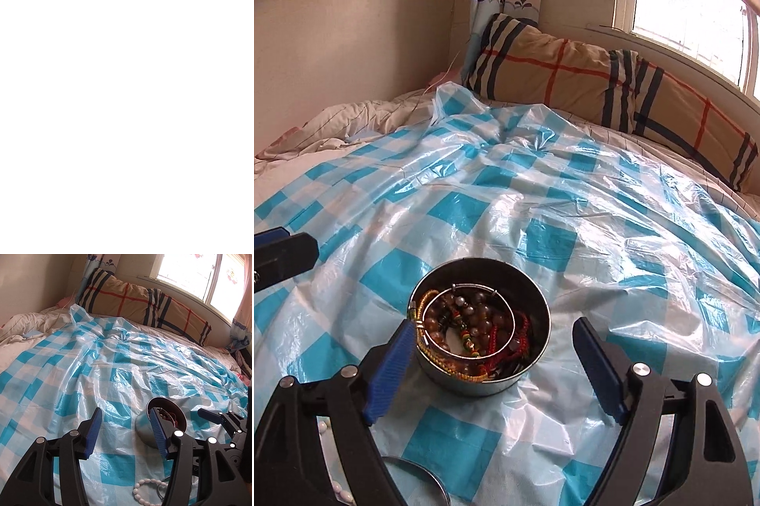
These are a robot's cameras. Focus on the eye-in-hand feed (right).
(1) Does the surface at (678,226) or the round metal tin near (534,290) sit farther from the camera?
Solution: The surface at (678,226) is the farther one.
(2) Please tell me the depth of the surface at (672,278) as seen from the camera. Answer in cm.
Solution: It's about 21.9 cm away.
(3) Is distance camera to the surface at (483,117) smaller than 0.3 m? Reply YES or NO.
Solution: NO.
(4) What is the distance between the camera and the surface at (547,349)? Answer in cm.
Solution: That's 18.6 cm.
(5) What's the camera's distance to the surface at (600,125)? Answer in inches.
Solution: The depth is 26.7 in.
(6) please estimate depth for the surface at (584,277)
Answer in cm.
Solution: That's 22.5 cm.
